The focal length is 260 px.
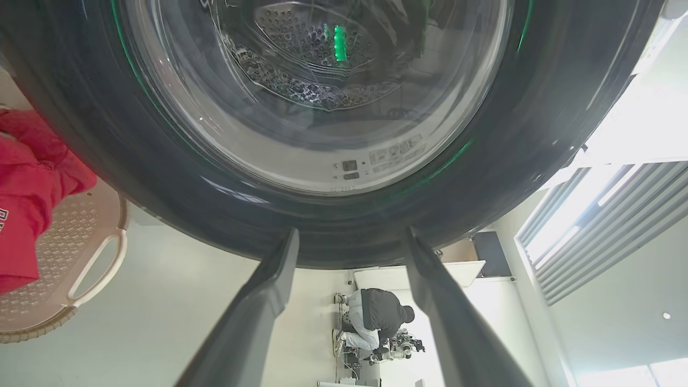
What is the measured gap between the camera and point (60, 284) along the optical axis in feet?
0.886

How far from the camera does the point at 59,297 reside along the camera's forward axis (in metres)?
0.265
